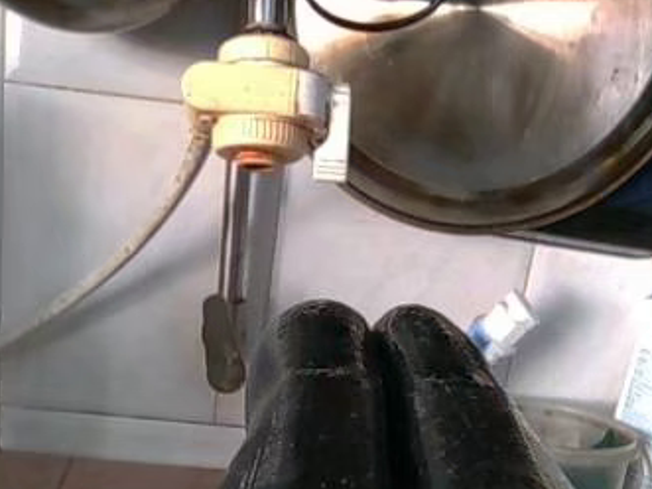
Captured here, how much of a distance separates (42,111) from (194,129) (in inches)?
8.41

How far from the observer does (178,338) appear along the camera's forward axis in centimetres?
57.9

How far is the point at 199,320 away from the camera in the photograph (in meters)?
0.577

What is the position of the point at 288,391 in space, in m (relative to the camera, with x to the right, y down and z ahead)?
(-0.004, 0.014, 0.074)

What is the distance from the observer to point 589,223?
0.546 metres

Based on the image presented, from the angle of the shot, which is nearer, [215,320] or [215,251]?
[215,320]

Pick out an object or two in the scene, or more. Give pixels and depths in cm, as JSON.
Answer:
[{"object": "hanging pans", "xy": [521, 50], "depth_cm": 46.8}]

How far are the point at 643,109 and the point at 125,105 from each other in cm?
32.9

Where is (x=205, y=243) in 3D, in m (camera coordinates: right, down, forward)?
(-0.086, 0.000, 0.562)

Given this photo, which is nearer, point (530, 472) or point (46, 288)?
point (530, 472)

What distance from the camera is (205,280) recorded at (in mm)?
568

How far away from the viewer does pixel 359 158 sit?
0.503m

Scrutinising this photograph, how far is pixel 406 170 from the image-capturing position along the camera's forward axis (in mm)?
497

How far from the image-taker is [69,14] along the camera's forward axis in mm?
420

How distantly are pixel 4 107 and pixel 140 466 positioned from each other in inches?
10.97

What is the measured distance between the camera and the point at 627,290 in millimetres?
605

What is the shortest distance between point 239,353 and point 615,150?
26.7 centimetres

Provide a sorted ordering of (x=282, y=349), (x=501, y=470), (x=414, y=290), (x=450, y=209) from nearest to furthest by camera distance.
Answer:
(x=501, y=470) → (x=282, y=349) → (x=450, y=209) → (x=414, y=290)
